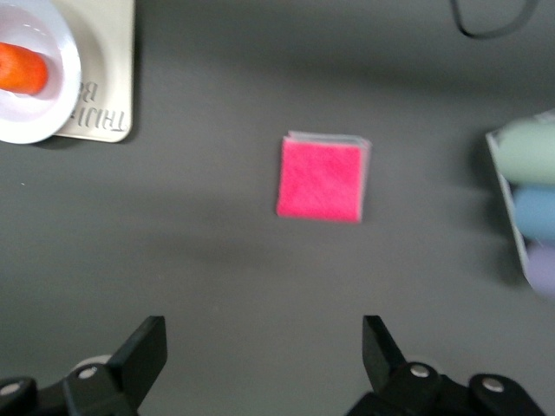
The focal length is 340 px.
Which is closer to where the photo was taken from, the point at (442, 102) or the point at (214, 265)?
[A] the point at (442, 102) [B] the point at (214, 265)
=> [A] the point at (442, 102)
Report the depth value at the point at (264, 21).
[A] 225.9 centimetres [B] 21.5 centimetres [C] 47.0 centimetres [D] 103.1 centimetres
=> [C] 47.0 centimetres
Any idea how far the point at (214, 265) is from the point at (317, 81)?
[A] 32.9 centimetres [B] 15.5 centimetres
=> [A] 32.9 centimetres
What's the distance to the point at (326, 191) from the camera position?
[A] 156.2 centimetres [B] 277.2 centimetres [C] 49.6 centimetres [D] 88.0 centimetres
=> [C] 49.6 centimetres
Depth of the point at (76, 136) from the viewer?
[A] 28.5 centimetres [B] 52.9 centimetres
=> [B] 52.9 centimetres
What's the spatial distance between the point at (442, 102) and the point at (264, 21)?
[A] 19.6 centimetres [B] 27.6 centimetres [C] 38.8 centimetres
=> [B] 27.6 centimetres
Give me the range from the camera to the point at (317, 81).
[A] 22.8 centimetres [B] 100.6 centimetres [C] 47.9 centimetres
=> [C] 47.9 centimetres
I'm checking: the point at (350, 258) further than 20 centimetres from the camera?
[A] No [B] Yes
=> [B] Yes
